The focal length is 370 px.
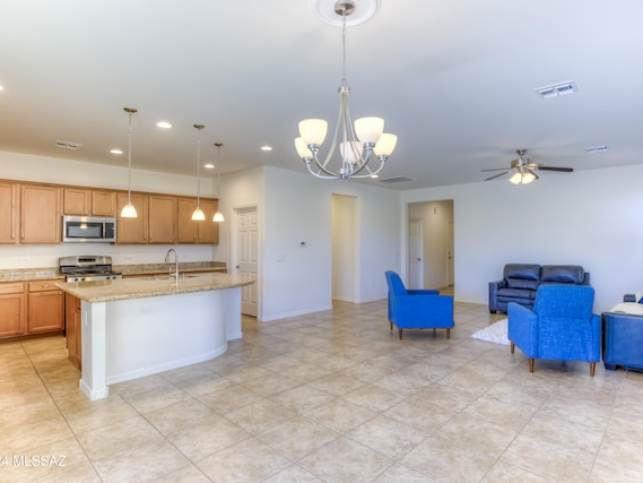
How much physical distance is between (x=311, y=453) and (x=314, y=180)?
17.5ft

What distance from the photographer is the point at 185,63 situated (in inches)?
112

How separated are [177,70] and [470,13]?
2.16 metres

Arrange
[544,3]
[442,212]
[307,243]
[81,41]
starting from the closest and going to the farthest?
1. [544,3]
2. [81,41]
3. [307,243]
4. [442,212]

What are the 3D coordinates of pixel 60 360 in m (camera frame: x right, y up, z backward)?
(-3.05, -1.39, -4.41)

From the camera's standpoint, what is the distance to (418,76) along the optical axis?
3.01 m

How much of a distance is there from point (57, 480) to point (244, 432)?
1103 millimetres

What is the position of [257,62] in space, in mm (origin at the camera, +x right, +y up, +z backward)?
(-485, 1350, -2813)

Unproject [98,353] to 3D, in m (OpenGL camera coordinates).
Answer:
(-1.98, -1.00, -3.35)

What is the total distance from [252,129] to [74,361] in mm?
3289

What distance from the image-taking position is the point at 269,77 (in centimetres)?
304

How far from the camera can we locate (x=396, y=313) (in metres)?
5.25

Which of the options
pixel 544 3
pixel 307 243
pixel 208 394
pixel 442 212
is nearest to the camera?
pixel 544 3

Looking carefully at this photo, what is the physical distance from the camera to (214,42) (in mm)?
2537

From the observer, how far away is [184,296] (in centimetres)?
413

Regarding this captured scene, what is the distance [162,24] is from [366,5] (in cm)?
127

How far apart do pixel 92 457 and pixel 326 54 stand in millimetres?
3122

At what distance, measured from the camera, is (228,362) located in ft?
13.9

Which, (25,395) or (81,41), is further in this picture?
(25,395)

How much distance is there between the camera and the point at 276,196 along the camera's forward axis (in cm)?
648

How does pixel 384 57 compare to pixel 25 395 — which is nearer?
pixel 384 57

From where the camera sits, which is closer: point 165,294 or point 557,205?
point 165,294

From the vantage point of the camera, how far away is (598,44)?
98.8 inches
